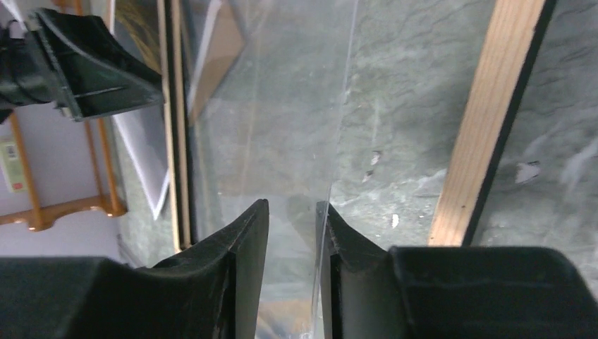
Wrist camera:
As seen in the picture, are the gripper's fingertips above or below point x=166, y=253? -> The gripper's fingertips appear above point x=166, y=253 in the picture.
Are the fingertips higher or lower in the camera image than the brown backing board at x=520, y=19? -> In the camera image, the fingertips appear lower than the brown backing board at x=520, y=19.
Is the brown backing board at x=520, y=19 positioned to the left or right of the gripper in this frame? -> Looks like right.
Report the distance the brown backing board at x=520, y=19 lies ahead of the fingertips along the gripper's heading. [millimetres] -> 44 mm or so.
